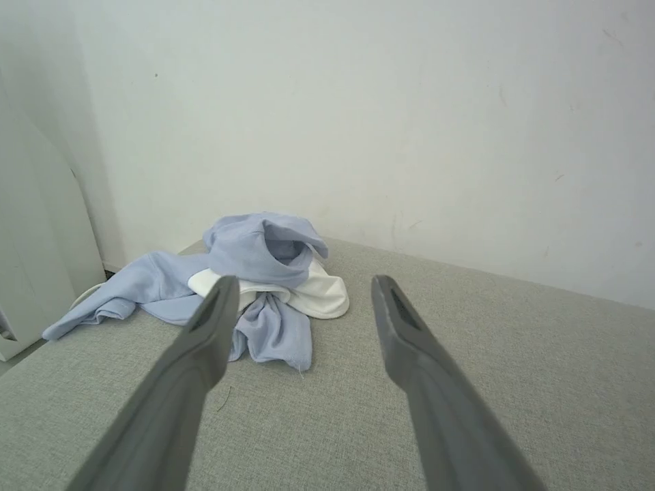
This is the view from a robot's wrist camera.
How distant is point column 313, row 433 from point column 26, row 108 (m)? Number only.

1.077

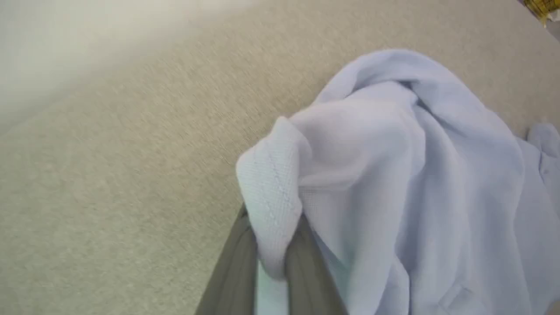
How distant is point column 482, row 45 from point column 368, row 95 (m)? Number only.

0.246

